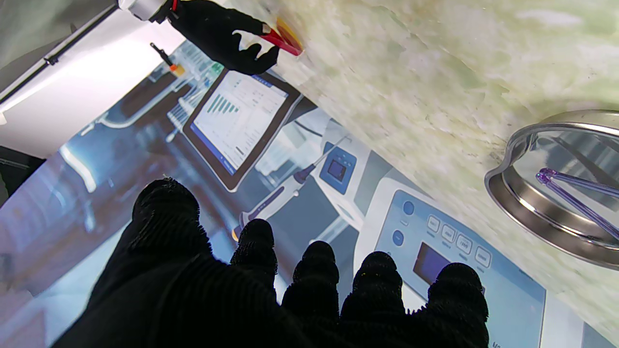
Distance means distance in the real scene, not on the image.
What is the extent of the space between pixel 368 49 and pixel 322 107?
0.407 m

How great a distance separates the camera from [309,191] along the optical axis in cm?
72.3

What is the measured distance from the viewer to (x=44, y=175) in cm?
105.5

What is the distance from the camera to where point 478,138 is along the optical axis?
0.876ft

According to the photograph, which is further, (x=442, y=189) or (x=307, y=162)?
(x=307, y=162)

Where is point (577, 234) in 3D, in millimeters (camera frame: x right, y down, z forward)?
(261, 59, 250)

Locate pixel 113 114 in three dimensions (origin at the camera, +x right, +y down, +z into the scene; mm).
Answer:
(-801, -243, 1091)

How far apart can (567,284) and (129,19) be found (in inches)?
69.58

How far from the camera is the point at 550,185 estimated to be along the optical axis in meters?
0.236

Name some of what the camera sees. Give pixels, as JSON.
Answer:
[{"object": "glass rod", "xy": [575, 203]}]

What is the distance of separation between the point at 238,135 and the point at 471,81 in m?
0.754

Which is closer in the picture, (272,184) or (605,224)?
(605,224)

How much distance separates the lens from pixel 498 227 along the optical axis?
1.358 ft

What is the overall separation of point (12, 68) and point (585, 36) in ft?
6.475

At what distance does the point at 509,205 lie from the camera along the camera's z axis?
0.284m

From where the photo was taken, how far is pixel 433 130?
328 millimetres

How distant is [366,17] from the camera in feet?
0.823

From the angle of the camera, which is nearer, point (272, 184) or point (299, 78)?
point (299, 78)
